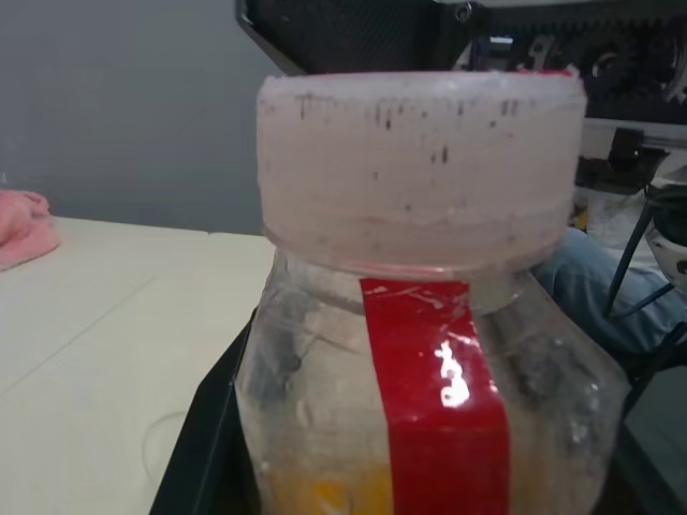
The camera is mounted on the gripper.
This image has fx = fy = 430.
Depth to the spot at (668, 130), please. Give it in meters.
The spot at (668, 130) lies at roughly 0.096 m from the camera.
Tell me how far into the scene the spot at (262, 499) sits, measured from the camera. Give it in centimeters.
The depth of the spot at (262, 499) is 6.2 cm.
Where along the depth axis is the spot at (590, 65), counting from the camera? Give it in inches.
From where the picture was taken, the spot at (590, 65) is about 3.7 in away.
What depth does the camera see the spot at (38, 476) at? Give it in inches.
Measured from the camera, the spot at (38, 476) is 8.9 in away.
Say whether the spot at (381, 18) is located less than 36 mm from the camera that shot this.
No.
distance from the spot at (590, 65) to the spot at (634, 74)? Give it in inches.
The 3D distance between the spot at (590, 65) and the spot at (634, 74) comes to 0.4 in.
